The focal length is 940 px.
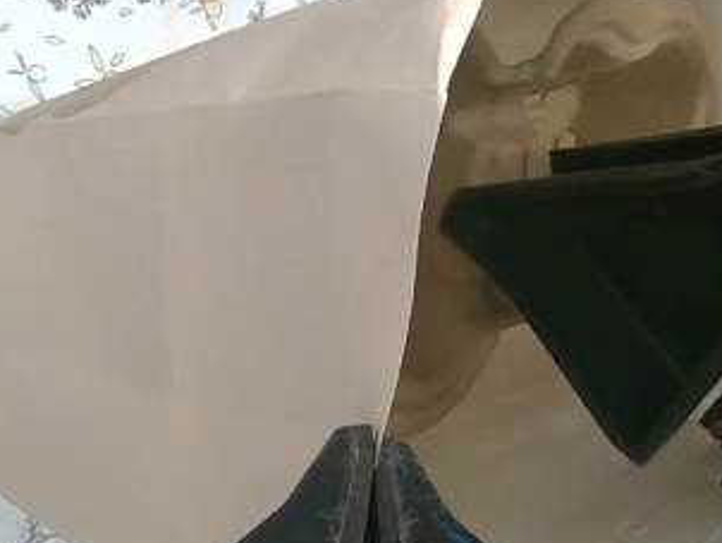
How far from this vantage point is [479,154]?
0.24 meters

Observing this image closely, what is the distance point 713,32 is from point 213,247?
19.0 centimetres

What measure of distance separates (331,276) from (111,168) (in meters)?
0.06

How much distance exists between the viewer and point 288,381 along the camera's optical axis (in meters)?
0.16

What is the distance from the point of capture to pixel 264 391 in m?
0.16

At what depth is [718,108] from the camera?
296 mm

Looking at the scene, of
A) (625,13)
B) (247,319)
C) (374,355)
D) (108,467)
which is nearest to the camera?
(374,355)

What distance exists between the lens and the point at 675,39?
0.928ft

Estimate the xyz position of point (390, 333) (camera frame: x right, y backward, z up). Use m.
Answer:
(0.004, -0.138, -0.009)

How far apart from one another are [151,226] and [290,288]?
0.04m

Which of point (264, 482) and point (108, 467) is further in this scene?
point (108, 467)

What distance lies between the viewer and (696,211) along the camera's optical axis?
18.6 centimetres

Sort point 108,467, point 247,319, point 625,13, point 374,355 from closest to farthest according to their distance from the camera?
point 374,355
point 247,319
point 108,467
point 625,13

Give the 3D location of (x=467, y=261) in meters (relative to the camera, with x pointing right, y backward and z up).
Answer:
(0.028, -0.243, 0.002)

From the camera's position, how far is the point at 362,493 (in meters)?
0.11

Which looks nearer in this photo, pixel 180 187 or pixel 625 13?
pixel 180 187

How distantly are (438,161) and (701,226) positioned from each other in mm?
75

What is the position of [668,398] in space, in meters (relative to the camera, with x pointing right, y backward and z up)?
(0.065, -0.196, -0.027)

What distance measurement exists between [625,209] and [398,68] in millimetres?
84

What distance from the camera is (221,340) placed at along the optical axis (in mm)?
169

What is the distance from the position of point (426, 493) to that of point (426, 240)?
0.14 meters

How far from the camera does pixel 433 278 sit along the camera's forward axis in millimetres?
245

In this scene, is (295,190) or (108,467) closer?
(295,190)
